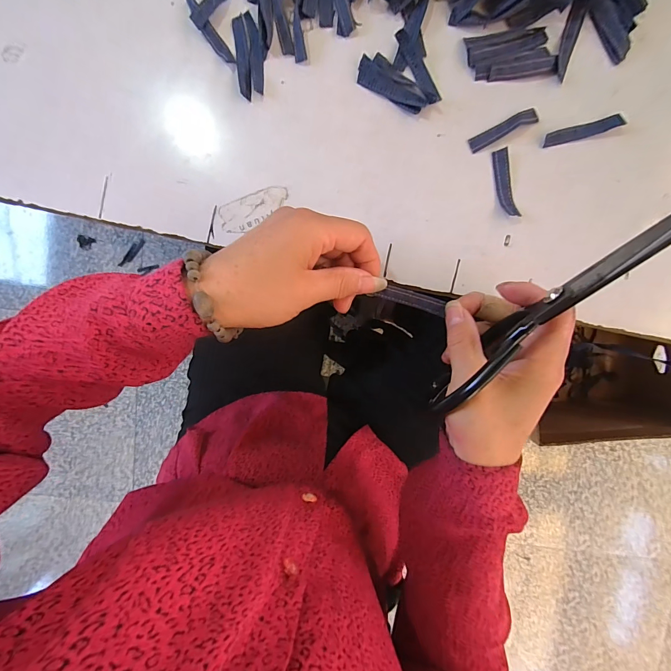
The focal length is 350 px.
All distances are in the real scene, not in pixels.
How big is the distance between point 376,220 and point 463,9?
0.530ft

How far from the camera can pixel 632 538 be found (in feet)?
3.643

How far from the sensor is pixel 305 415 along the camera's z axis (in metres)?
0.459

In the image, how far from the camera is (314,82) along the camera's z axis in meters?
0.269

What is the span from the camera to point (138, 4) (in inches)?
10.54

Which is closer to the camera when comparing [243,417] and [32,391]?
[32,391]

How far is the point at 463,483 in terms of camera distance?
0.232 m

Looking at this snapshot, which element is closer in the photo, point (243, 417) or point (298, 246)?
point (298, 246)

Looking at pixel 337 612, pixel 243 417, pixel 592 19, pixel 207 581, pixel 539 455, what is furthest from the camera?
pixel 539 455

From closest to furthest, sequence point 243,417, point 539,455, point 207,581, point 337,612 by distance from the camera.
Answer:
point 207,581 < point 337,612 < point 243,417 < point 539,455

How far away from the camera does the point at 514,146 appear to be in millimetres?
270

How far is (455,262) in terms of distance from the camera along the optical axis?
0.927 ft

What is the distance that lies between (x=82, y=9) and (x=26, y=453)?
0.333m

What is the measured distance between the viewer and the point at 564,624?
1146mm

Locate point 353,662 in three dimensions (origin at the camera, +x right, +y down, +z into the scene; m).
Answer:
(0.010, 0.187, 0.199)

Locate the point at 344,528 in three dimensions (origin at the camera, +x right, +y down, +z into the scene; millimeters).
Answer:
(8, 172, 309)

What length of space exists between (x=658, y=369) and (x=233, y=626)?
1.191 m

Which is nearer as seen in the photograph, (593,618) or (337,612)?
(337,612)

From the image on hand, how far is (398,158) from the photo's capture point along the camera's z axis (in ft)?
0.906

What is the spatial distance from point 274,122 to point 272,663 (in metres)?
0.350

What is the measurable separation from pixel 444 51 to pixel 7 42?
1.107 ft

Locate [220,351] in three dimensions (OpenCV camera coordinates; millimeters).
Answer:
(-184, 25, 554)

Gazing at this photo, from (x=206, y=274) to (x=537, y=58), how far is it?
293mm
